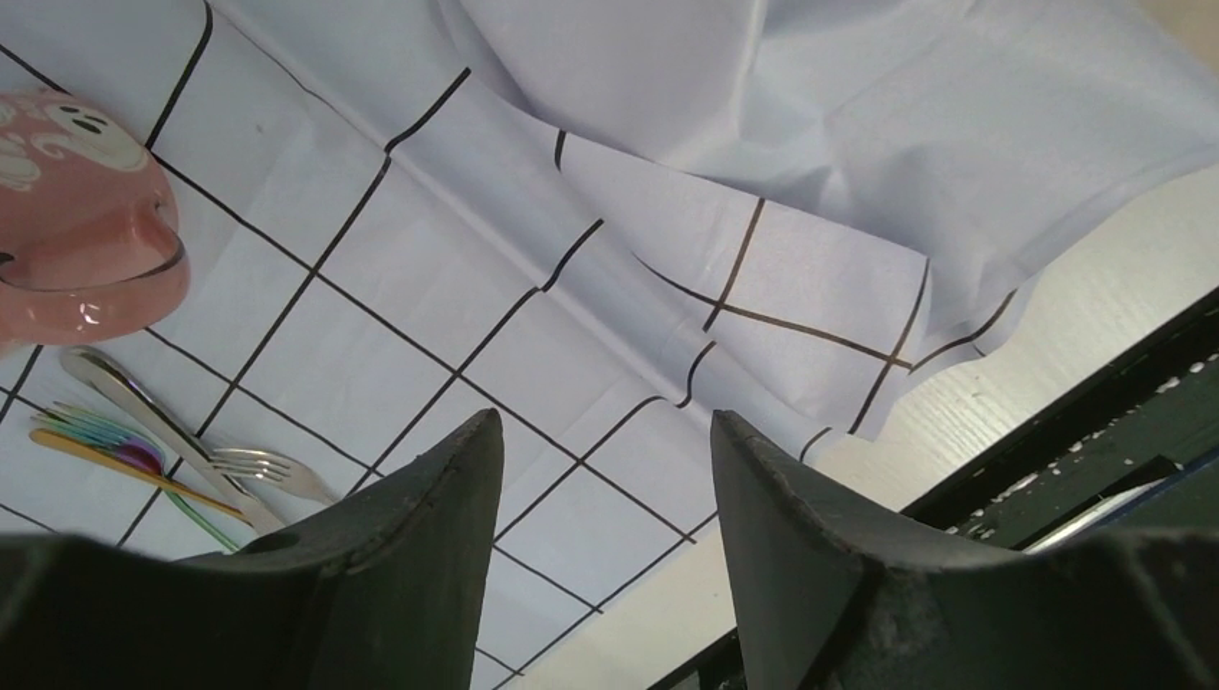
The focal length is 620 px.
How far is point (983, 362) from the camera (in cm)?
31.6
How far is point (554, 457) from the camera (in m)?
0.341
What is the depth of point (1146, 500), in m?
0.351
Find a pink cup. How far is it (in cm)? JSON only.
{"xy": [95, 269], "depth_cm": 22.4}
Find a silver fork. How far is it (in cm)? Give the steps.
Position in the image: (243, 463)
Endpoints: (212, 453), (325, 486)
Apparent size = sqrt((325 - 212)^2 + (486 - 453)^2) = 118 px
True size: about 6.2 cm
Distance = focal length * true size / apparent size = 620 * 6.2 / 118 = 32.6 cm
